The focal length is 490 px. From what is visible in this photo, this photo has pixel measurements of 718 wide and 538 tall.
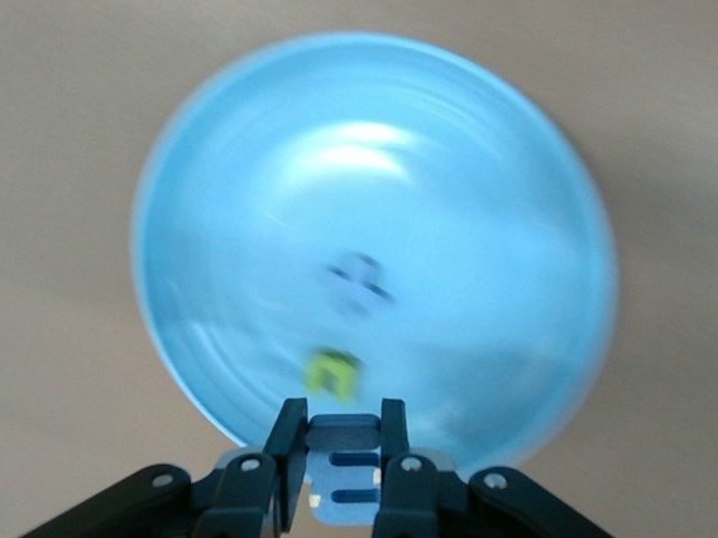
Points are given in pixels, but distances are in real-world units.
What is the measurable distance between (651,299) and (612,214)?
4.2 centimetres

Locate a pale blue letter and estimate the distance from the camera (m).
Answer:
(344, 471), 0.154 m

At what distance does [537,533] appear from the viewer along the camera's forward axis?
3.65 inches

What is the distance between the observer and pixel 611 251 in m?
0.20

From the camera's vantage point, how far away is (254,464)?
11.9 cm

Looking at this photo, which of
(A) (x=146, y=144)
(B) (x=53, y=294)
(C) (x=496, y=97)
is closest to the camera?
(C) (x=496, y=97)

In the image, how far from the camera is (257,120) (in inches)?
7.99

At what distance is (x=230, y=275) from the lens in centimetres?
23.2

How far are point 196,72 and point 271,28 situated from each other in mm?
40

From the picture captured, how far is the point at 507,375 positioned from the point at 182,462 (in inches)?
7.55

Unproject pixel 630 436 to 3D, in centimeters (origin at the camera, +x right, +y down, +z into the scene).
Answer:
(12.6, 7.8, 22.3)

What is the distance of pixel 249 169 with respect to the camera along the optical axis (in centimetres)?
21.4

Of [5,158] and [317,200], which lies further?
[5,158]

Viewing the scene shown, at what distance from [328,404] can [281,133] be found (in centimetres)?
13.0

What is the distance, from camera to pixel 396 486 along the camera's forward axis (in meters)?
0.11

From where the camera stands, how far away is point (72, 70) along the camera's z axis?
0.751ft

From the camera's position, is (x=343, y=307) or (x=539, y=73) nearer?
(x=539, y=73)

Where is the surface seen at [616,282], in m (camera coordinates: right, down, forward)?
(0.110, 0.006, 0.205)
